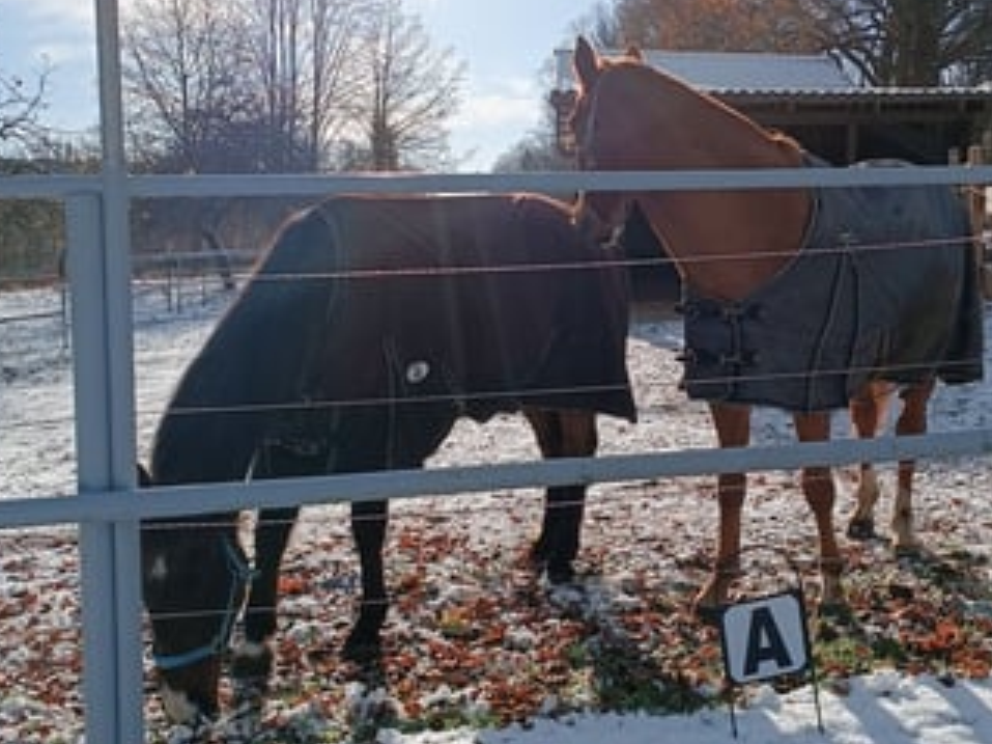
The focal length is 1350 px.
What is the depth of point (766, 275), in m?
4.588
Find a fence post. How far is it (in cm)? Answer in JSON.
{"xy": [101, 536], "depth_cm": 316.2}
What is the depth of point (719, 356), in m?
4.528
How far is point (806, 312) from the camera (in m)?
4.556
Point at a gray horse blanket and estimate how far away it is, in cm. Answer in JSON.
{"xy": [847, 306], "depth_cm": 463.5}
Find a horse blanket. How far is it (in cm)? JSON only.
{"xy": [408, 334], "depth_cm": 472.2}
